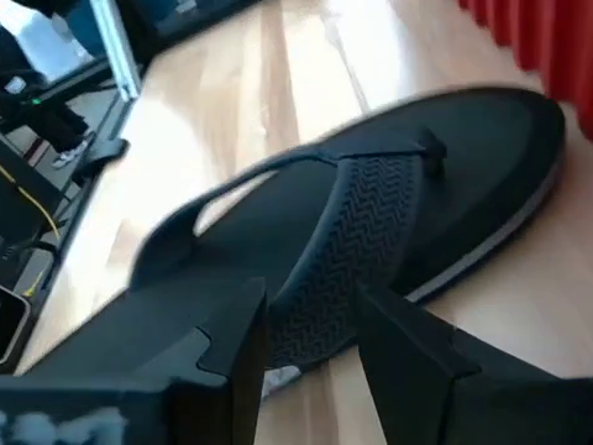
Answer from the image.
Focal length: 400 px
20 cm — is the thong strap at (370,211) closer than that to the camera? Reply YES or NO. YES
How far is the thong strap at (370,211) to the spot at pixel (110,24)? 46.9 cm
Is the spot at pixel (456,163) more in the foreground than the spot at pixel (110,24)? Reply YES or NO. YES
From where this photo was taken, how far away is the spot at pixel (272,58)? 36.4 cm
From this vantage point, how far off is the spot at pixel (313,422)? 14.2 cm
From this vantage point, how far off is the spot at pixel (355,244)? 12.3 cm
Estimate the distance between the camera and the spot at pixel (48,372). 17.7 cm
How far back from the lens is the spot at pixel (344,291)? 12.3 cm
